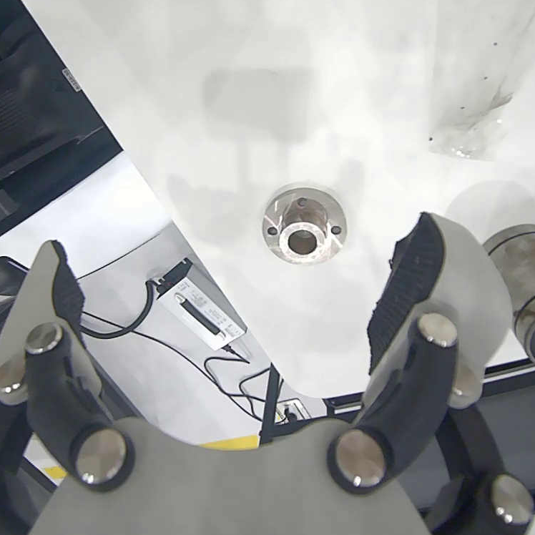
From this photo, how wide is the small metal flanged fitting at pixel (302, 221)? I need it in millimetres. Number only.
57
